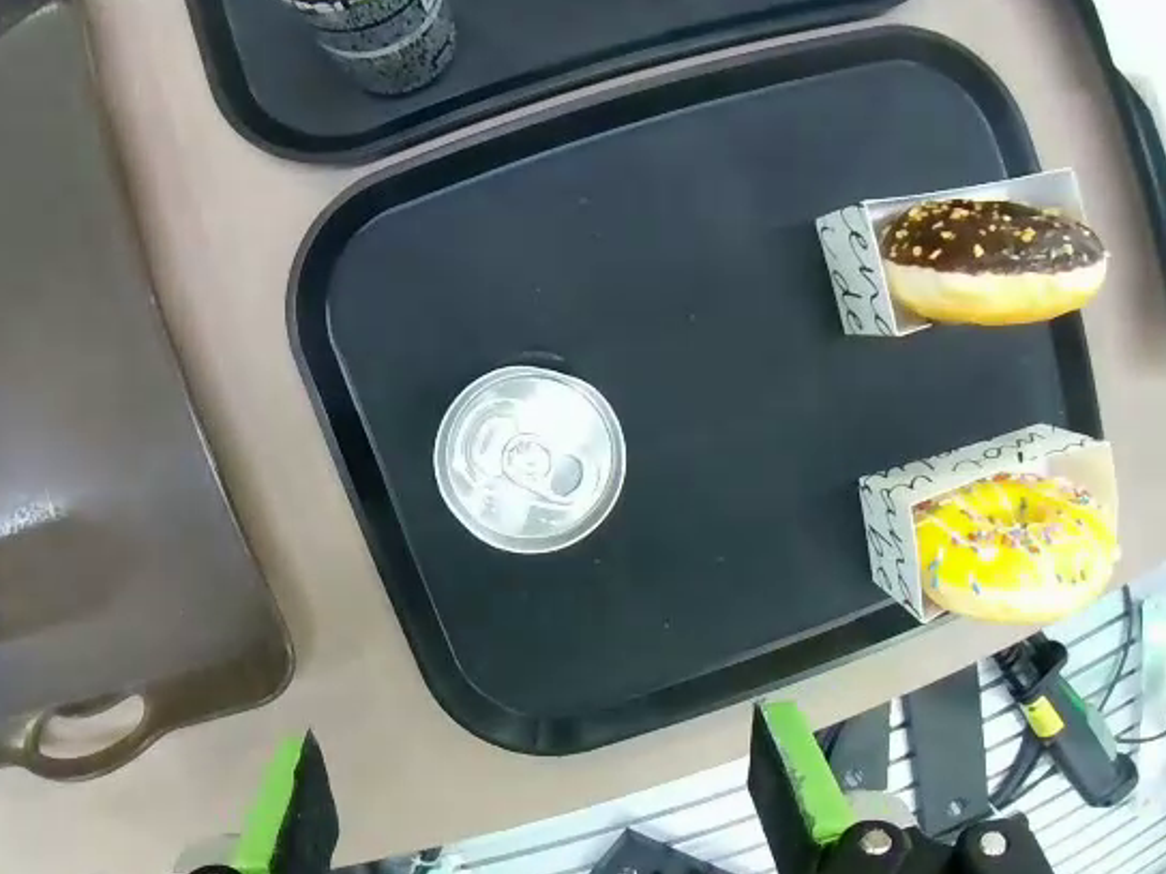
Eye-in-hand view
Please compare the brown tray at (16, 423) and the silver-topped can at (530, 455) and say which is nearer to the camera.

The silver-topped can.

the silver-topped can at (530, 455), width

51 mm.

